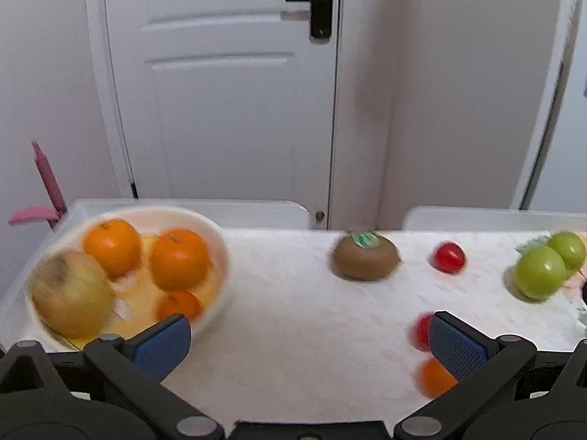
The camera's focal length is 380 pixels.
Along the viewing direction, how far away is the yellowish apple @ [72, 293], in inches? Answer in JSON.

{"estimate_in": 9.6}

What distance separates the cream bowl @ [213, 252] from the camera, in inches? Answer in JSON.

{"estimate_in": 13.7}

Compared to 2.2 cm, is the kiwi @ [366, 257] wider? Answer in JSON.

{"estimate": true}

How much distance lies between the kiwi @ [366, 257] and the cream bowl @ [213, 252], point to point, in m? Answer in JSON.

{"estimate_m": 0.141}

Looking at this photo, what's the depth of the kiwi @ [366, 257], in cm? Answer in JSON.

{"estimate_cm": 33.6}

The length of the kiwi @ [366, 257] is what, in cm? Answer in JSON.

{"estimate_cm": 6.4}

